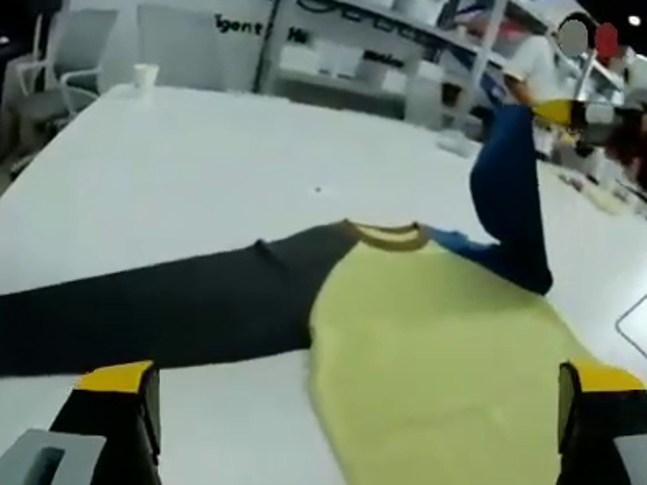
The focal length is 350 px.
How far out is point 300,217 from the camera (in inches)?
18.34

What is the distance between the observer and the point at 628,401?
6.0 centimetres

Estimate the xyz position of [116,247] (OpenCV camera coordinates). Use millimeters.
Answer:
(-220, 10, 323)

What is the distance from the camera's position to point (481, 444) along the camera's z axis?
0.232 m

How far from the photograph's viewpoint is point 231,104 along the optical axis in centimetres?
86.3

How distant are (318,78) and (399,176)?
158.3cm

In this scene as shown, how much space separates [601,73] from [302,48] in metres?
3.350

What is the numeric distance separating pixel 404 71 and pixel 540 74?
1132 millimetres

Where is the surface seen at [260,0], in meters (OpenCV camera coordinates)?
(-0.513, -1.738, 2.084)

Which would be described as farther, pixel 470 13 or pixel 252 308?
pixel 470 13

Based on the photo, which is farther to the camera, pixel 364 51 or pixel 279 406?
pixel 364 51

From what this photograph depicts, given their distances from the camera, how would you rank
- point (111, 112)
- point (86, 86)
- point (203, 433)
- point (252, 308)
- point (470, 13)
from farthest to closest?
point (470, 13)
point (86, 86)
point (111, 112)
point (252, 308)
point (203, 433)

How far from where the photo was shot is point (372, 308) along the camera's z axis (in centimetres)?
34.6

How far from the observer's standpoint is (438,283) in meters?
0.408

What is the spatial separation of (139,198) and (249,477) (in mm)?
354

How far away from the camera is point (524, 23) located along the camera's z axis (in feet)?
7.753

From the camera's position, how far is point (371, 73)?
2.326m

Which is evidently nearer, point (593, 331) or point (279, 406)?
point (279, 406)

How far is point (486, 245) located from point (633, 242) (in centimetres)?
83.3

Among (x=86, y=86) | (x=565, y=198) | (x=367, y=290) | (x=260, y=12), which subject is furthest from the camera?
(x=260, y=12)

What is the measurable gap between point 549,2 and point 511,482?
14.561 ft

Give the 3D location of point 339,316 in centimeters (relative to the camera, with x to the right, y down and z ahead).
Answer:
(1.5, 7.0, 32.4)

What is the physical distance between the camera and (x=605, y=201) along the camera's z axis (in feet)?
3.777
